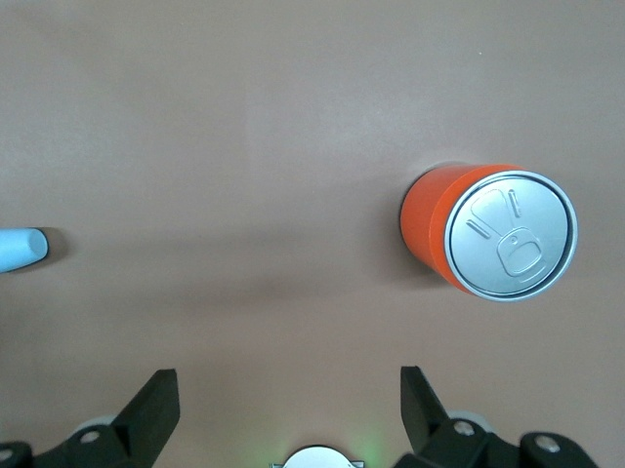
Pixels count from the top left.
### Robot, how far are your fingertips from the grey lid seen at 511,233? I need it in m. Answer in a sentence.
The separation between the fingertips and the grey lid seen at 511,233 measures 0.39 m.

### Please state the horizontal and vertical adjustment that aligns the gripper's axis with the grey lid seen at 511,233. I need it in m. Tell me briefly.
It's 0.25 m to the right and 0.03 m up.

